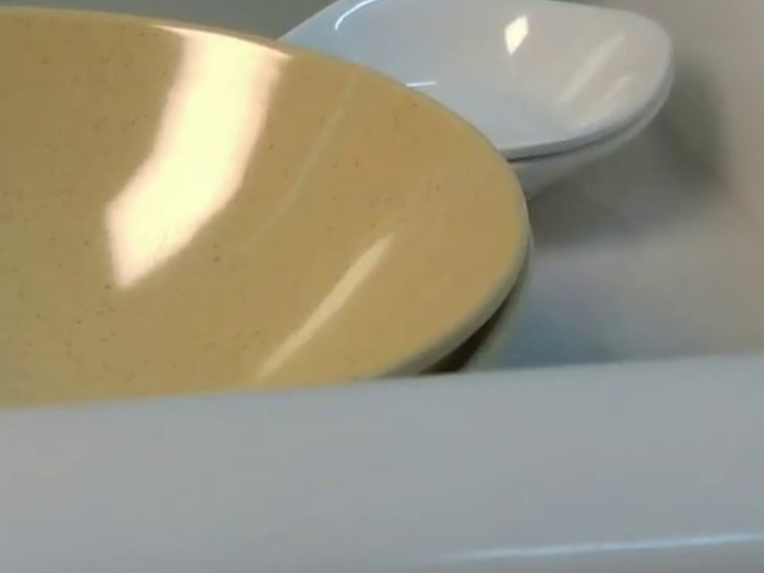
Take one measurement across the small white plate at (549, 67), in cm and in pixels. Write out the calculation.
Physical size ≈ 13.0 cm
Opposite edges: (284, 37), (662, 100)
Apparent size = √((662 - 284)² + (100 - 37)²) = 383 px
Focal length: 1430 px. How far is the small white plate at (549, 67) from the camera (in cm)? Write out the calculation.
Distance from the camera = focal length · physical size / apparent size = 1430 · 13.0 / 383 = 48.5 cm
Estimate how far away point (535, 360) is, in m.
0.40
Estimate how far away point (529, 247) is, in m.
0.26
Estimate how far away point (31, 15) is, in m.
0.37
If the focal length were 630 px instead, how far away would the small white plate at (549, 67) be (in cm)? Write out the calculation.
Distance from the camera = focal length · physical size / apparent size = 630 · 13.0 / 383 = 21.4 cm
